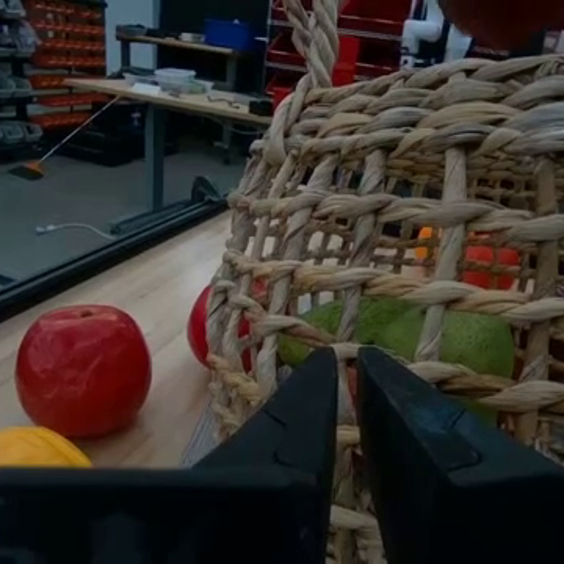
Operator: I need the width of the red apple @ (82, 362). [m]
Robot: 0.079
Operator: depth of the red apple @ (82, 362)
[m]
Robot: 0.299
